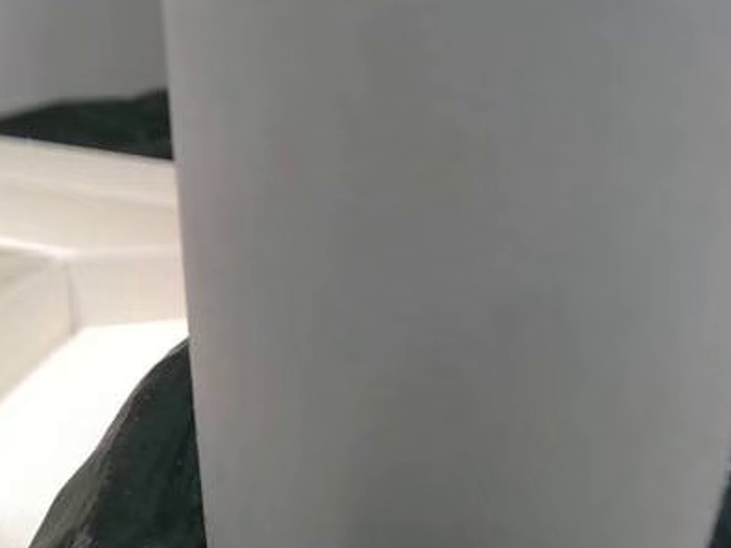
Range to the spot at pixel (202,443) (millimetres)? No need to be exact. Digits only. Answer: 58
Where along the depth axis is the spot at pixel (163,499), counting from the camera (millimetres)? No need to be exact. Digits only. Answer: 60
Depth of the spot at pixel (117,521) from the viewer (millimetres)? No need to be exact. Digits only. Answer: 59
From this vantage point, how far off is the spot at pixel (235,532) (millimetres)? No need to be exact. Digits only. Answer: 56
